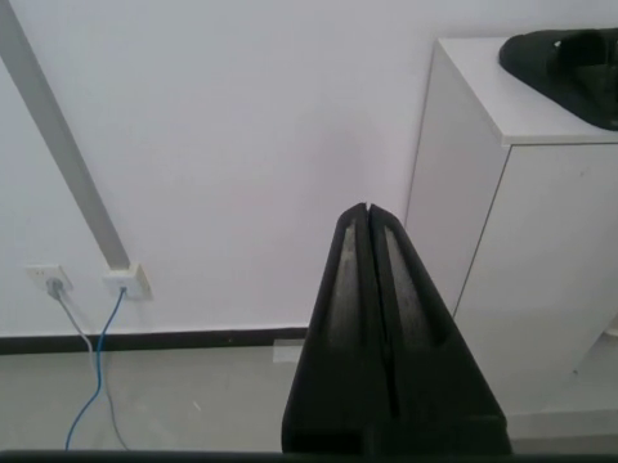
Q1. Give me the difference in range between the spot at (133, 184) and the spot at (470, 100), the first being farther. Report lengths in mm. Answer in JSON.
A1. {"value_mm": 235}

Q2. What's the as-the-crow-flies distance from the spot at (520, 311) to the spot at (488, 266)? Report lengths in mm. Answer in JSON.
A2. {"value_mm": 107}

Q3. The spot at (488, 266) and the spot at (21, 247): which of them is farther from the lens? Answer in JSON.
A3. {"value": "spot at (21, 247)"}

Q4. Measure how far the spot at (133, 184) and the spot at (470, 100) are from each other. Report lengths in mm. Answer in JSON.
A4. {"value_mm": 465}

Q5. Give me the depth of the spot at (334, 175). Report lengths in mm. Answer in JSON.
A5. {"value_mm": 612}

